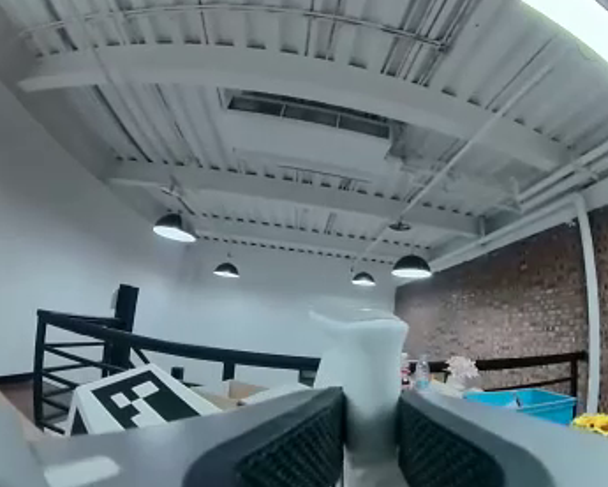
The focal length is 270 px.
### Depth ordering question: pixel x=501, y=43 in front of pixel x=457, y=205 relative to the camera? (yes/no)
yes

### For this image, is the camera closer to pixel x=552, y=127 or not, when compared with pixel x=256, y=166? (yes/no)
yes

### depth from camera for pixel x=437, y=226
3.55 meters

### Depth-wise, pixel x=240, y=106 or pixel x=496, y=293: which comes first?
pixel x=240, y=106

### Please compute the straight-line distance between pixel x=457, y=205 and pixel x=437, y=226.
0.44 meters

